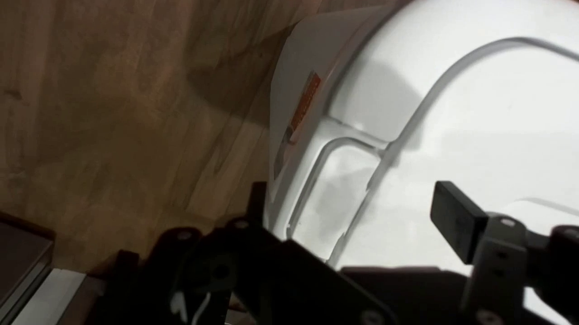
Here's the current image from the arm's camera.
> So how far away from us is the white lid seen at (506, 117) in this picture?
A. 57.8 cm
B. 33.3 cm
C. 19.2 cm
C. 19.2 cm
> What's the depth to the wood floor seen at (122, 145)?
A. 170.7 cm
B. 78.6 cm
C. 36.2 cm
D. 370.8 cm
B. 78.6 cm
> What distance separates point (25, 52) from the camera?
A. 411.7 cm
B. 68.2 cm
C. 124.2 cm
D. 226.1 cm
B. 68.2 cm
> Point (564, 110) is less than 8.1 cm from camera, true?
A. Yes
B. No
B. No
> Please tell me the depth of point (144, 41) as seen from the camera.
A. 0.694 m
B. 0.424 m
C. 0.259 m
A. 0.694 m
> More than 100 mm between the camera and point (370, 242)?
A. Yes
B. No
A. Yes
